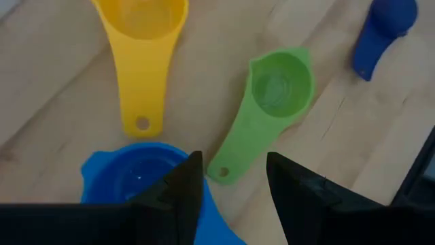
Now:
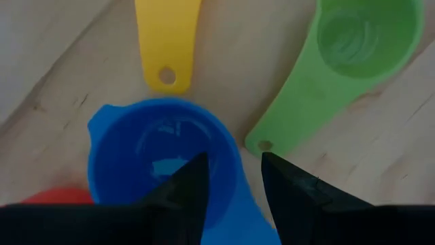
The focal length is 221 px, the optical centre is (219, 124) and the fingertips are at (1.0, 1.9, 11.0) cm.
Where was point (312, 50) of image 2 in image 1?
[249, 99]
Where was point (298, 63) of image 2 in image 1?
[240, 109]
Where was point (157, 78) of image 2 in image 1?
[134, 126]
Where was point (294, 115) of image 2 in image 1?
[242, 146]
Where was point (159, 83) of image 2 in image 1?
[136, 129]
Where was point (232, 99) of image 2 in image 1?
[194, 137]
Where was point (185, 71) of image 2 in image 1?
[157, 119]
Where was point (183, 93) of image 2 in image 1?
[156, 136]
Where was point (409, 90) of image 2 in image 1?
[316, 122]
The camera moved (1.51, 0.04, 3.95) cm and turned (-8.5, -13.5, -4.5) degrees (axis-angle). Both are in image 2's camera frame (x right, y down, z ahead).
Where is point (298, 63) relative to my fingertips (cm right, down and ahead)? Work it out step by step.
Same point in image 1: (240, 109)
Lens distortion: small
With the camera's turn undone = (240, 109) rotated by (8.5, 13.5, 4.5) degrees = (298, 78)
Disparity in y = 78 − 63 = 15 px
Pixels from centre = 78 − 124 = -46 px
Depth = (focal length × move down − pixels from centre × move ahead) ÷ disparity = (221 × 0.04 − (-46) × 3.95) ÷ 15 = (8.84 − (-181.7)) ÷ 15 = 190.54 ÷ 15 = 12.7 cm
Right of the camera = (x − centre x) × depth ÷ focal length = (298 − 219) × 12.7 ÷ 221 = 4.5 cm
Down from the camera = (y − centre y) × depth ÷ focal length = (63 − 124) × 12.7 ÷ 221 = -3.5 cm
From the fingertips = (right, down, depth) − fingertips = (4.5, -3.5, 12.7) − (1.0, 1.9, 11.0) = (3.5, -5.4, 1.7) cm
Would closing now pinch that exact spot? no
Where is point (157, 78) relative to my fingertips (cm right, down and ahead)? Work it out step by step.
Same point in image 1: (134, 126)
Lens distortion: small
With the camera's turn undone = (134, 126) rotated by (8.5, 13.5, 4.5) degrees = (191, 89)
Disparity in x = 191 − 157 = 34 px
Pixels from centre = 191 − 219 = -28 px
Depth = (focal length × move right − pixels from centre × move ahead) ÷ disparity = (221 × 1.51 − (-28) × 3.95) ÷ 34 = (333.71 − (-110.6)) ÷ 34 = 444.31 ÷ 34 = 13.1 cm
Right of the camera = (x − centre x) × depth ÷ focal length = (157 − 219) × 13.1 ÷ 221 = -3.7 cm
Down from the camera = (y − centre y) × depth ÷ focal length = (78 − 124) × 13.1 ÷ 221 = -2.7 cm
From the fingertips = (right, down, depth) − fingertips = (-3.7, -2.7, 13.1) − (1.0, 1.9, 11.0) = (-4.7, -4.6, 2.1) cm
Would closing now pinch that exact spot? no
